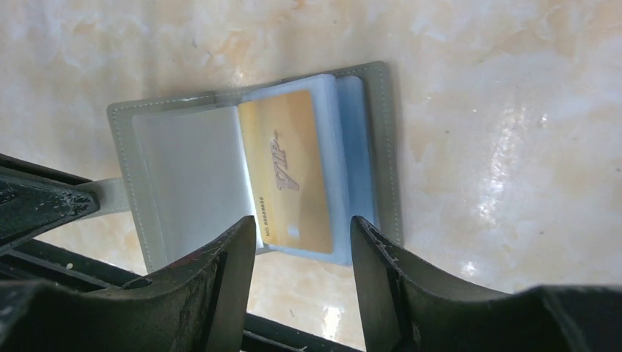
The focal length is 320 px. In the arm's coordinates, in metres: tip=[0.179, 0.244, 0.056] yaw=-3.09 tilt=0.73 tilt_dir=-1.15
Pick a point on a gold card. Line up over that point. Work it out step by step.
Gold card: pixel (277, 119)
Where the gripper would land: (312, 212)
Offset right in the image ≈ -0.021 m
Offset up in the image ≈ 0.047 m
Image right, in the arm's axes = (cos(yaw), sin(yaw)) = (cos(-3.09), sin(-3.09)) = (-0.999, -0.052)
Image up, in the arm's axes = (-sin(yaw), cos(yaw)) = (0.052, -0.999)
Move = offset right × image right + offset up × image up = -0.021 × (-0.999, -0.052) + 0.047 × (0.052, -0.999) = (0.023, -0.046) m
Goal = tip + move = (0.179, 0.244) + (0.023, -0.046) = (0.202, 0.198) m
Distance to move = √(0.023² + (-0.046)²) = 0.051 m
Lined up before the move (within 0.02 m)? 0.051 ≥ 0.02, so no
